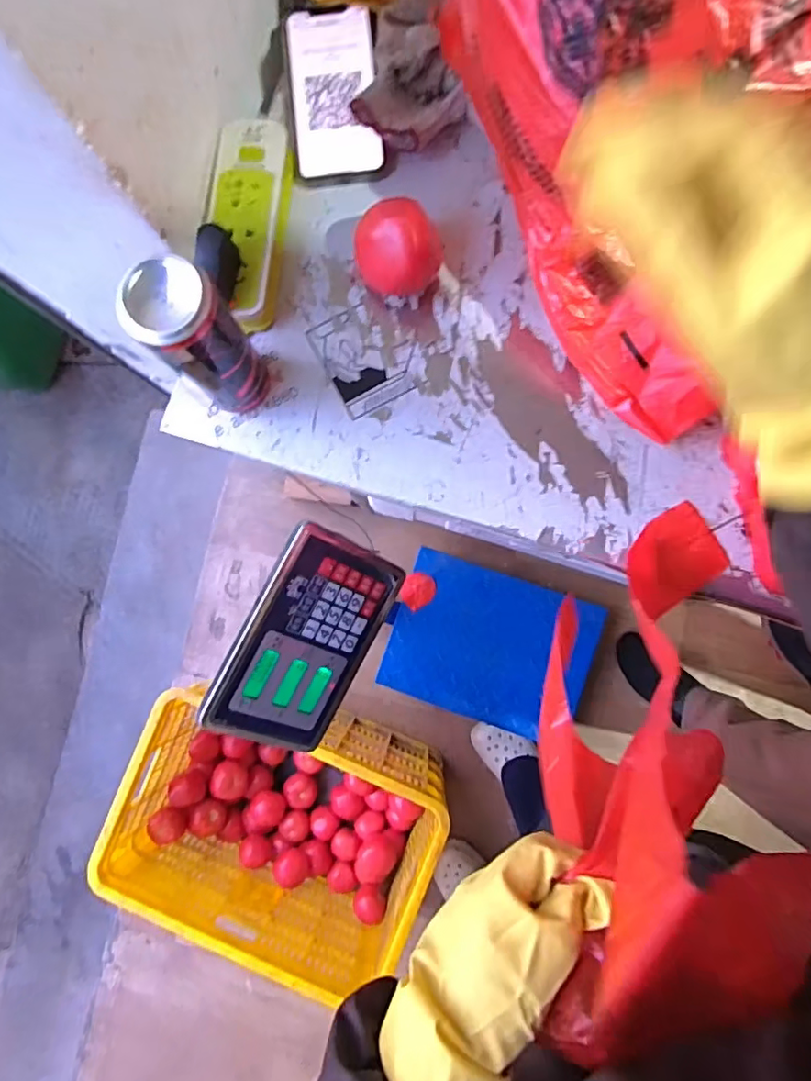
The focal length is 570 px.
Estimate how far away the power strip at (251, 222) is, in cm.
44.6
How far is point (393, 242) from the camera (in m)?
0.40
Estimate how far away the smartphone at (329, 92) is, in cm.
45.8
